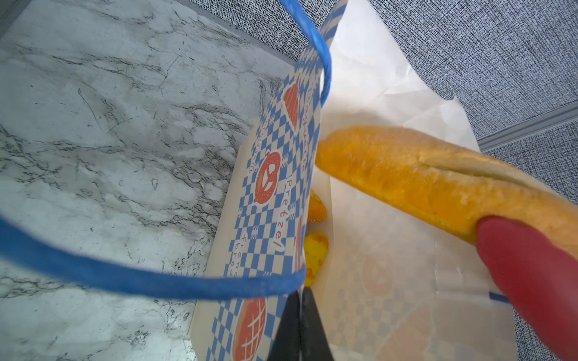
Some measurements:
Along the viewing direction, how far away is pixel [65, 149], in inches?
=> It's 9.8 inches away.
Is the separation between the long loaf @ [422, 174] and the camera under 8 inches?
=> yep
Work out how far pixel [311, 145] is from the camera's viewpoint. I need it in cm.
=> It's about 9.5 centimeters away.
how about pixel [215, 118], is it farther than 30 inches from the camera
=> nope
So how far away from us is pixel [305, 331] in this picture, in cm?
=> Depth: 6.9 centimeters.
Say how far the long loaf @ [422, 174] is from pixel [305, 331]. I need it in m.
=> The distance is about 0.130 meters.
